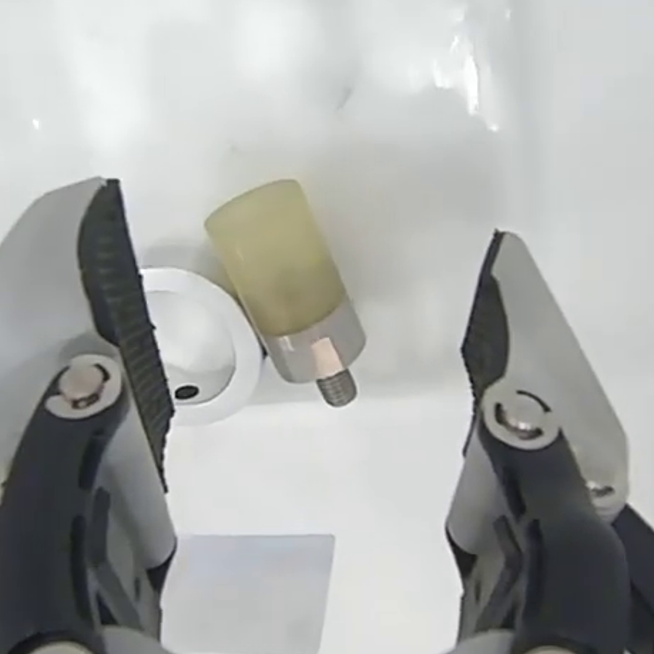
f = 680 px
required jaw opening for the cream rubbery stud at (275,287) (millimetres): 25
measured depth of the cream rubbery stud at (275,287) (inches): 7
